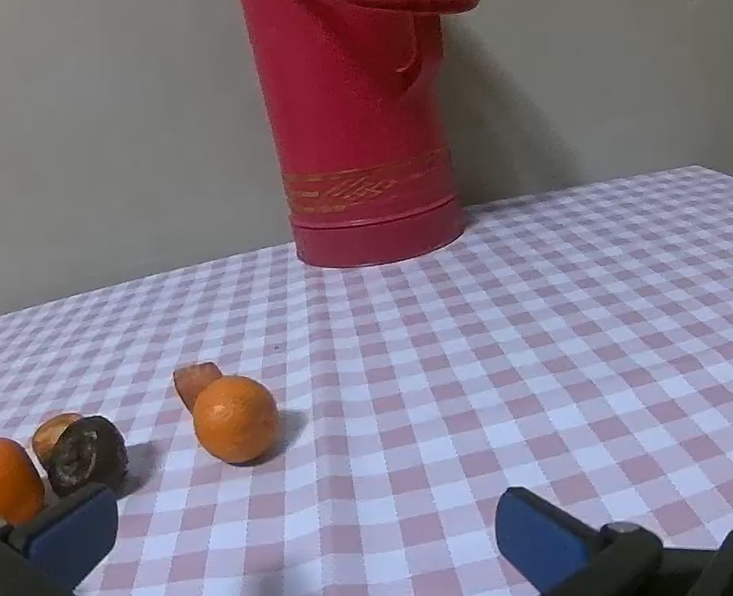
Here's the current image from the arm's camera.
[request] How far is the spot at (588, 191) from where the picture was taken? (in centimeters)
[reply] It's roughly 55.3 cm from the lens.
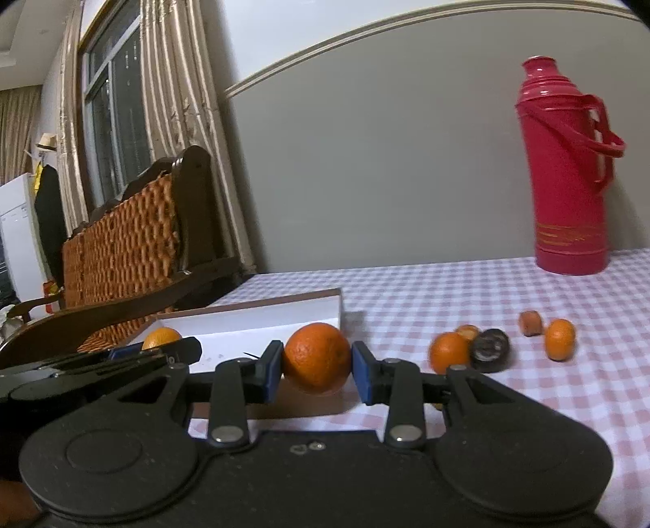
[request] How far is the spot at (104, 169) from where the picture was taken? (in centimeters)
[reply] It's roughly 158.2 cm from the lens.
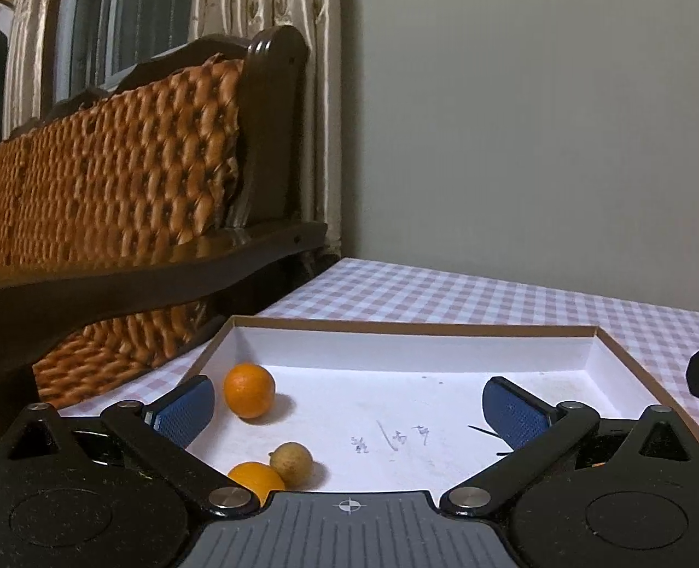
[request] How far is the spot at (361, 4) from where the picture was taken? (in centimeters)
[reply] It's roughly 58.8 cm from the lens.
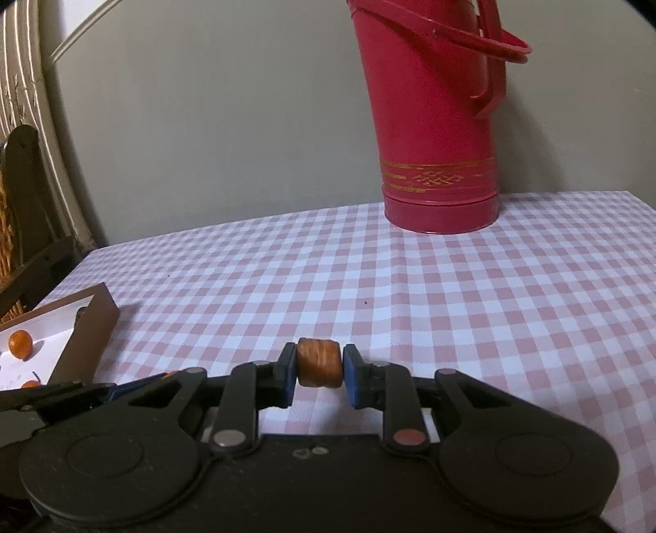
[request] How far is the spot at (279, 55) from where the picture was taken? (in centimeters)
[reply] It's roughly 35.5 cm from the lens.
